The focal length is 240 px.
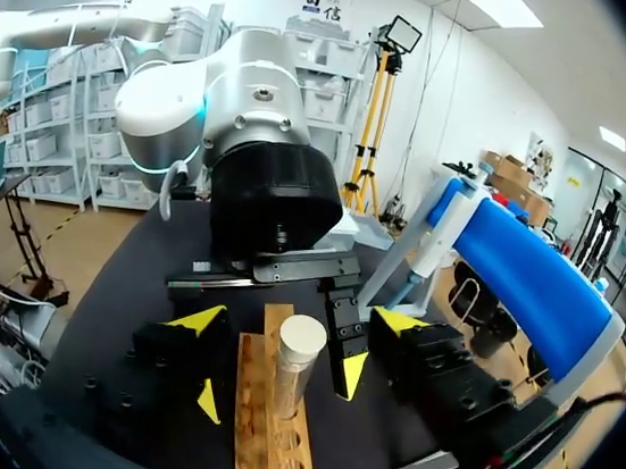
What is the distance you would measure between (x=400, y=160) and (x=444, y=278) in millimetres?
1331

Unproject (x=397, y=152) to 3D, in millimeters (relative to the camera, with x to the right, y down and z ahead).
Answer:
(910, -866, 2359)

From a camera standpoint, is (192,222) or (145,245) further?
(192,222)

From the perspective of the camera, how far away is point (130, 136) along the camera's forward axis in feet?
0.562

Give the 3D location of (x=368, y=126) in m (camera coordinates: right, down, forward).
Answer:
(0.397, -0.748, 1.525)

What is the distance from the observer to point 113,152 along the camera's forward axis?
1.448 metres

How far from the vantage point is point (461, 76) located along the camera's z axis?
194.0cm

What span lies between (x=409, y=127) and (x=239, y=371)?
2.616m

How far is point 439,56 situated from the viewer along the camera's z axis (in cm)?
180.1

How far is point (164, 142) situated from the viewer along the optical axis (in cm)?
19.6

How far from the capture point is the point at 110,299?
0.954 ft

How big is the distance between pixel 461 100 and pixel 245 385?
10.342ft

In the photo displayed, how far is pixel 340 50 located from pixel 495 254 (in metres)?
1.755

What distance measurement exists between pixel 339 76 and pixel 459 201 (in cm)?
148.2

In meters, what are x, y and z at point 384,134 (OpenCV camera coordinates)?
(0.745, -1.015, 2.234)

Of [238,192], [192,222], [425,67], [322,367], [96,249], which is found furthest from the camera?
[425,67]

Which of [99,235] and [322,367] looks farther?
[99,235]

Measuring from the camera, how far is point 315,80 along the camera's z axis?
1.693m

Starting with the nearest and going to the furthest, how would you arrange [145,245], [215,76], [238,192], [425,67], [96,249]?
[238,192], [215,76], [145,245], [96,249], [425,67]

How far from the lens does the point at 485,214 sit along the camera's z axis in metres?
0.209

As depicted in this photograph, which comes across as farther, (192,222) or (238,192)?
(192,222)

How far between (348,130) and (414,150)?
1.131m

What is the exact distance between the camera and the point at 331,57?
1372 mm
